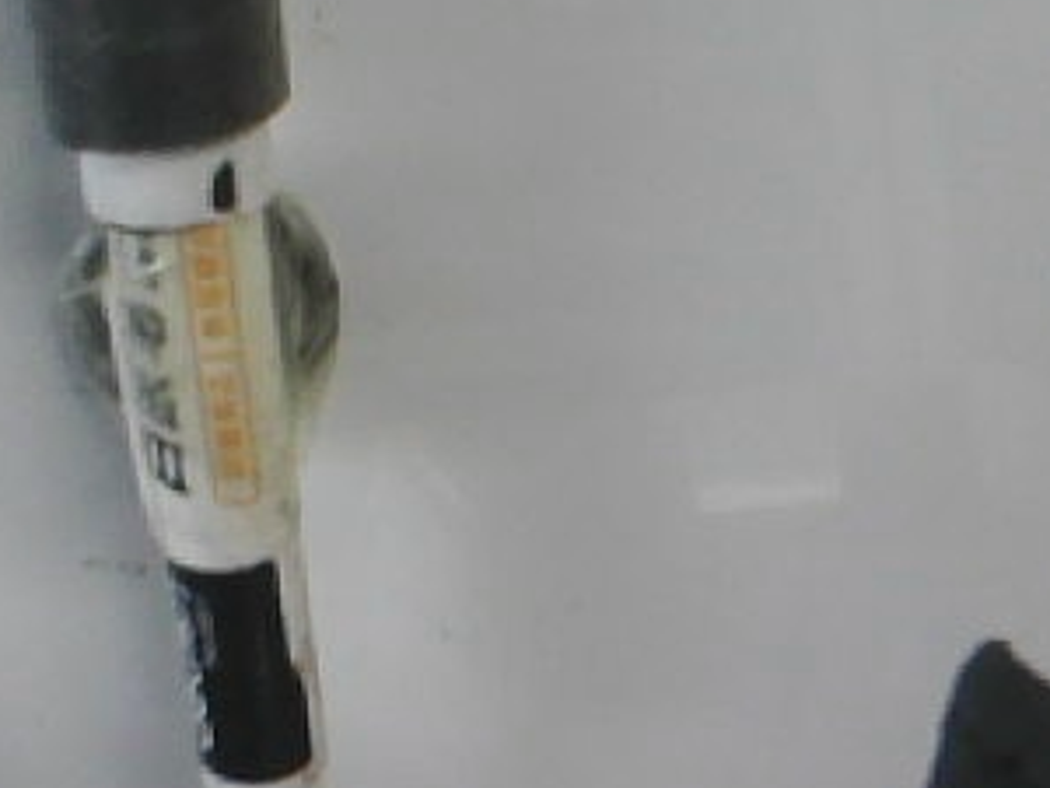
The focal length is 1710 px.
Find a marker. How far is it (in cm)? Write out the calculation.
Location: (187, 365)
Edges: (91, 358), (336, 316)
Span in the image = √((336 - 91)² + (358 - 316)²) = 249 px
Real span ≈ 2.7 cm
Depth = focal length × real span / span in the image = 1710 × 2.7 / 249 = 18.5 cm
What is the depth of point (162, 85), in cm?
15.5
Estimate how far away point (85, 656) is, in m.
0.22
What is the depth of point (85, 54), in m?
0.15
